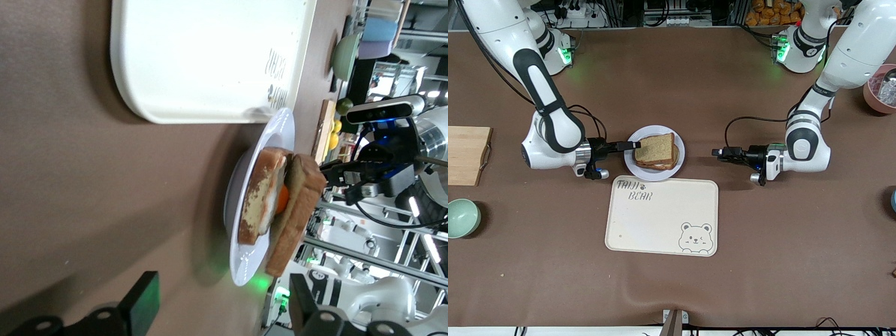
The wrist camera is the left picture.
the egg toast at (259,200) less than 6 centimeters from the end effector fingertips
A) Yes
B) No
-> B
